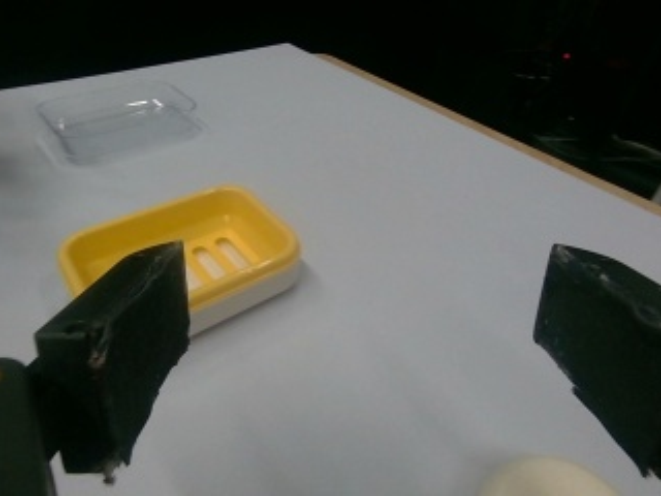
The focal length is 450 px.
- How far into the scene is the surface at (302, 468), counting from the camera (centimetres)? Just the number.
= 21.1
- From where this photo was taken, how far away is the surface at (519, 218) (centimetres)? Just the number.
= 38.5
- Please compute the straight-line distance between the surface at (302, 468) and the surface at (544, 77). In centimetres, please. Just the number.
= 179.8
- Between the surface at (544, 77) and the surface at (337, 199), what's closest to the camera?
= surface at (337, 199)
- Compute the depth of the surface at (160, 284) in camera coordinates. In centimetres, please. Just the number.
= 7.2
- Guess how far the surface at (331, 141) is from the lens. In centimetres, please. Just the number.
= 46.9
